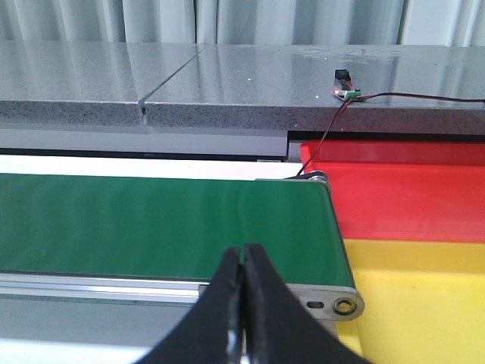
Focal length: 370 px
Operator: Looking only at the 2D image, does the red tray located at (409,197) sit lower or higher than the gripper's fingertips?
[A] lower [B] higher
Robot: B
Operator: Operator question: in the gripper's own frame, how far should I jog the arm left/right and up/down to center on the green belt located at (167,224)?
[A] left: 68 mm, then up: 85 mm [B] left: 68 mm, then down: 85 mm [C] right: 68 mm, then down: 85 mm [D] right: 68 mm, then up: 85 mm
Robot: B
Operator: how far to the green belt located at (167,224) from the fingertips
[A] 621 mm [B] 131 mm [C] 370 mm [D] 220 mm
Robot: D
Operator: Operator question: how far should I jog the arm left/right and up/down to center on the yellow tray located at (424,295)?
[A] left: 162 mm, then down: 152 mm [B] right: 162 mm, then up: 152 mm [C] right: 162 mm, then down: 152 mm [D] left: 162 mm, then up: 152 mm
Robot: C
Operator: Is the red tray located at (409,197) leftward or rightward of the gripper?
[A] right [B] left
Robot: A
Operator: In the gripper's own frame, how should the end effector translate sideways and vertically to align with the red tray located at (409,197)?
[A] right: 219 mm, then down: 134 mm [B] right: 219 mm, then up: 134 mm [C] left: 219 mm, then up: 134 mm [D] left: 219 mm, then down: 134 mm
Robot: A
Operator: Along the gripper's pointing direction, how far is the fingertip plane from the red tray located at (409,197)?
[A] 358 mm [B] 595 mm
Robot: A
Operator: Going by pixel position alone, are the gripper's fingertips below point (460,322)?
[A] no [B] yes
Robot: A
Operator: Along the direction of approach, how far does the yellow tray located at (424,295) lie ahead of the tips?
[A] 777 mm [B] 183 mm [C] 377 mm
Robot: B
